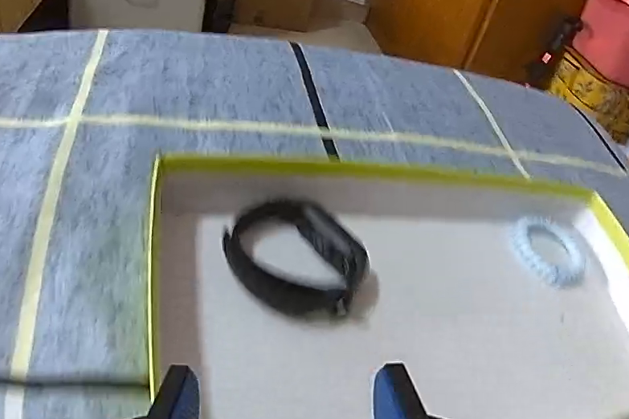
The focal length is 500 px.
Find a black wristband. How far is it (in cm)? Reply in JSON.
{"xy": [320, 229], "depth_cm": 22.7}
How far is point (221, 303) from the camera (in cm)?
20.7
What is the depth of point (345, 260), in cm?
21.9
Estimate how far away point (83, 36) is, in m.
0.338
